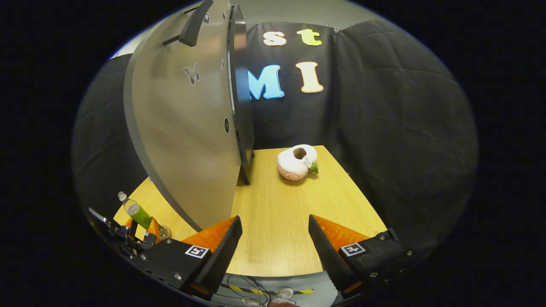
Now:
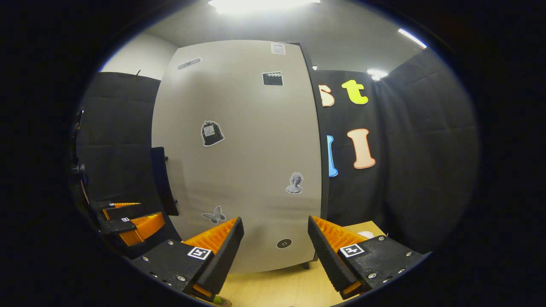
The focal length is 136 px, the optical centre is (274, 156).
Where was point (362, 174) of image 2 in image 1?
[310, 97]
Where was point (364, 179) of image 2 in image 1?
[312, 102]
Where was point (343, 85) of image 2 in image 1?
[298, 32]
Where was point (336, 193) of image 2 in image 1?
[284, 114]
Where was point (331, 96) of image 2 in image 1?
[284, 39]
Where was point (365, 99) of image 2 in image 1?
[318, 42]
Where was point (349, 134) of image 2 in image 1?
[297, 65]
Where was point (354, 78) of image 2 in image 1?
[311, 28]
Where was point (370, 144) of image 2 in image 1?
[318, 74]
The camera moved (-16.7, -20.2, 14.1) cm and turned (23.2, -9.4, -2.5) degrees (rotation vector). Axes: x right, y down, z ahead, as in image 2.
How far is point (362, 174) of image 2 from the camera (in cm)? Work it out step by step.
In image 1: (310, 97)
Lens distortion: too large to triangulate
Depth by eye ≈ 73.8 cm
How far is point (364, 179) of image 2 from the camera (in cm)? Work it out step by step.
In image 1: (312, 102)
Lens distortion: too large to triangulate
Depth by eye ≈ 73.2 cm
